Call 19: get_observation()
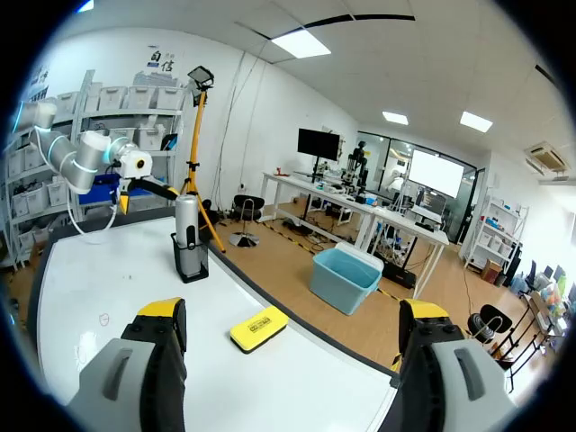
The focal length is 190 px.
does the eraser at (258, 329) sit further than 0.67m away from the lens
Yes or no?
no
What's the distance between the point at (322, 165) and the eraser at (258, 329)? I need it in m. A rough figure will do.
about 3.5m
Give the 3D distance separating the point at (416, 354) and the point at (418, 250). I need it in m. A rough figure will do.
about 3.9m
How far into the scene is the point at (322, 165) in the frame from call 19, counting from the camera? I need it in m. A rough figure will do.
about 3.5m
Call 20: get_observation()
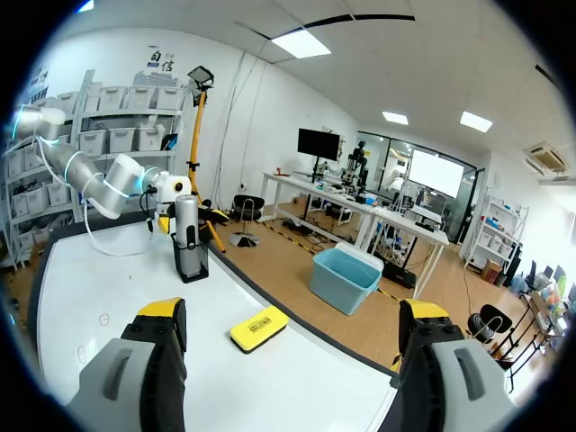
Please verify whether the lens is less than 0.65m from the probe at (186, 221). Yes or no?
yes
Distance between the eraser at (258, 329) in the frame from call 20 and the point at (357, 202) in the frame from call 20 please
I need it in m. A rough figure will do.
about 1.8m
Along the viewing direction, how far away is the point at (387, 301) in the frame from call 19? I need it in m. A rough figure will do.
about 1.6m
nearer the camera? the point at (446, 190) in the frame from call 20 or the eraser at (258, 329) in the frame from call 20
the eraser at (258, 329) in the frame from call 20
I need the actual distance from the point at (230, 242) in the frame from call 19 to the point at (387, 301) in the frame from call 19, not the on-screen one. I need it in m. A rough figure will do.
about 1.8m
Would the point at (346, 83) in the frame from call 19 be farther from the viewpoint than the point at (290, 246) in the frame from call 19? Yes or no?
yes
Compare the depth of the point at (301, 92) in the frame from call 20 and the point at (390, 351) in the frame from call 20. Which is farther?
the point at (301, 92) in the frame from call 20
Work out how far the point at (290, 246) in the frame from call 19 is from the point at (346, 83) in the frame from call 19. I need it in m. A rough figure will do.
about 3.1m
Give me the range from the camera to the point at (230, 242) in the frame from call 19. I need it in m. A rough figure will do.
about 2.1m
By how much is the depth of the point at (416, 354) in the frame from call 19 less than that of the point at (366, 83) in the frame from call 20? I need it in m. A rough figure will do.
2.5m
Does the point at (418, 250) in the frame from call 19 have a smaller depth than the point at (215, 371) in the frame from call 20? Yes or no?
no
